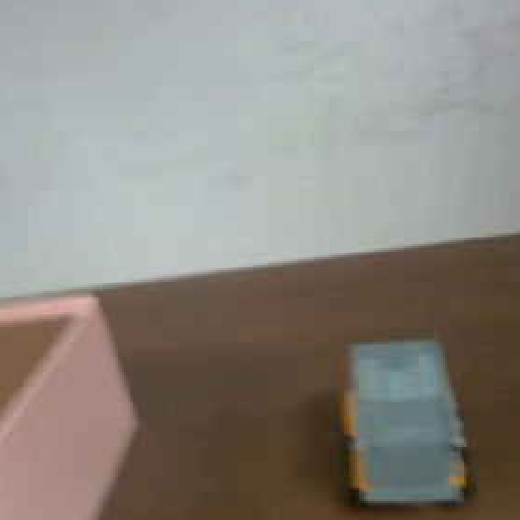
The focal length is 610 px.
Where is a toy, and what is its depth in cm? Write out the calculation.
Pixel: (402, 428)
Endpoints: (399, 341), (409, 503)
Apparent size = √((409 − 399)² + (503 − 341)²) = 162 px
Real size ≈ 8.1 cm
Distance from the camera = focal length × real size ÷ apparent size = 610 × 8.1 ÷ 162 = 30.5 cm
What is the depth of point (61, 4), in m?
0.542
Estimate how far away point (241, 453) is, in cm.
38.5
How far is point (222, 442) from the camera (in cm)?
39.7
